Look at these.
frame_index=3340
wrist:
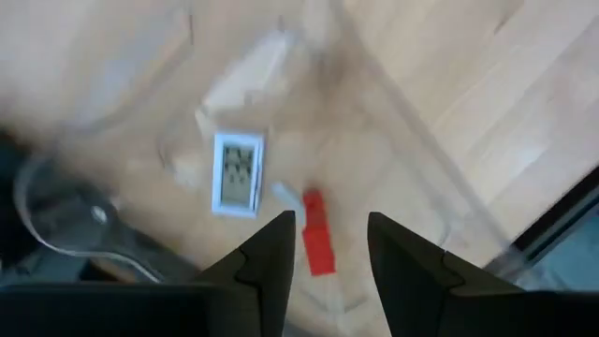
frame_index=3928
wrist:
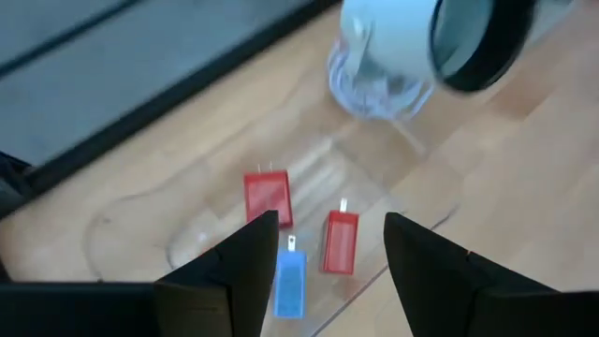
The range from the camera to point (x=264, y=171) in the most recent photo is 342 millimeters.
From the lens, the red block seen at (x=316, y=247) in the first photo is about 190 millimeters away.
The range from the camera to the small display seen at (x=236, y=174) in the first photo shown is 225 millimeters.
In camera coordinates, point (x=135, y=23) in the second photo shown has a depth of 1293 millimeters.
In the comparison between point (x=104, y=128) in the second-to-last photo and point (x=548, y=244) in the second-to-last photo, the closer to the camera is point (x=104, y=128) in the second-to-last photo.
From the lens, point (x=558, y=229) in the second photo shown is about 330 millimeters away.
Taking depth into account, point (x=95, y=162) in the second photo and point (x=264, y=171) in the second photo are 190 millimeters apart.
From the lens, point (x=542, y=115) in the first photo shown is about 231 millimeters away.
